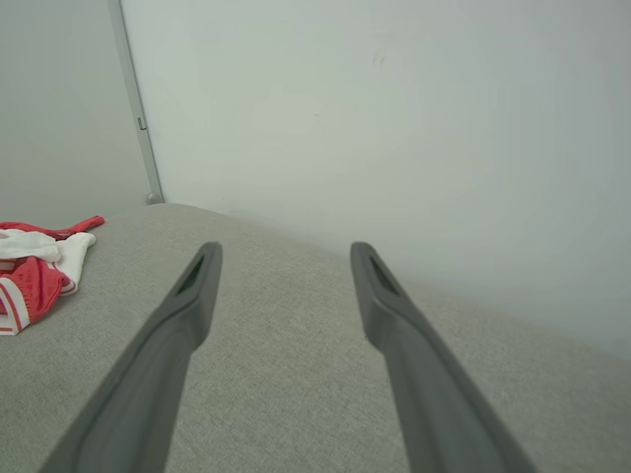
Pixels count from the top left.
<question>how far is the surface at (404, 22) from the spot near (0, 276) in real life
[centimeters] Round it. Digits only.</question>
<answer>59</answer>
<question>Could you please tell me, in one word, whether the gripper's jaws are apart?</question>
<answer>Yes</answer>
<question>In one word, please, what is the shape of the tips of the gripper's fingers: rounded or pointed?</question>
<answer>Rounded</answer>
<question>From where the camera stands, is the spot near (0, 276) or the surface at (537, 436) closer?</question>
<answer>surface at (537, 436)</answer>
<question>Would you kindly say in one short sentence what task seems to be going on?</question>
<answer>The gripper may be about to handle the red and white fabric-like items, though the exact task isn't clear.</answer>
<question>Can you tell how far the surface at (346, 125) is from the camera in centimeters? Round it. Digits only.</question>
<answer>55</answer>
